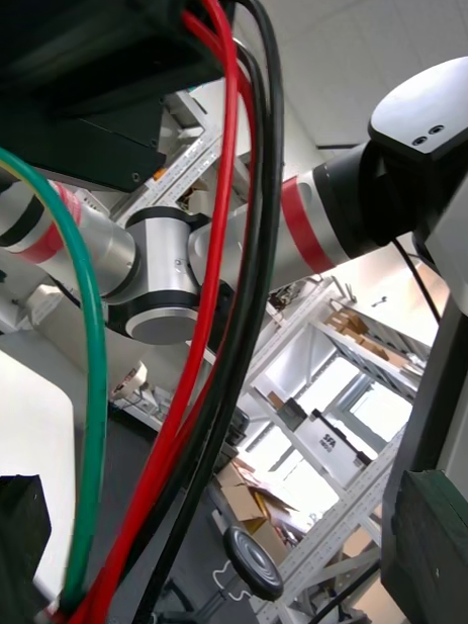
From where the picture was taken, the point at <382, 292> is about 10.0ft away.
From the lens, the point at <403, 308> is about 9.3ft away.
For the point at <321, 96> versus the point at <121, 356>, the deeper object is the point at <321, 96>.
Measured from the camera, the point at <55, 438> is 2.3ft away.
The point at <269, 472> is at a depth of 10.5ft.
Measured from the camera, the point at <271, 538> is 7.6ft away.
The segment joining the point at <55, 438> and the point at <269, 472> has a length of 9.1ft.
